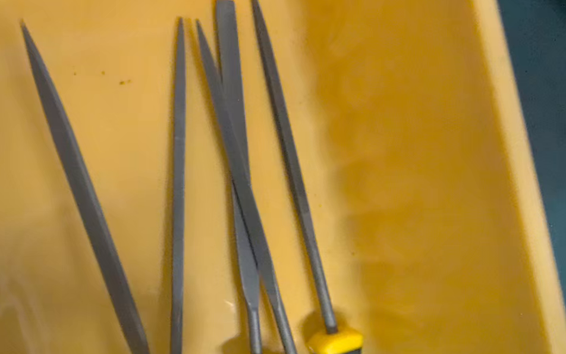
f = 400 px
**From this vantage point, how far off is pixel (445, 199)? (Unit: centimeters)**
roughly 11.5 cm

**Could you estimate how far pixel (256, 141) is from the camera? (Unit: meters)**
roughly 0.144 m

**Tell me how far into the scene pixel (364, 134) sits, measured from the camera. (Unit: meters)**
roughly 0.136 m

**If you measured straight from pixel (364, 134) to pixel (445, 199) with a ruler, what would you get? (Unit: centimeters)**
roughly 3.2 cm

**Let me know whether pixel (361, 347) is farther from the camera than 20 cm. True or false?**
false

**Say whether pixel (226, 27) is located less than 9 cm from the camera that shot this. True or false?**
false

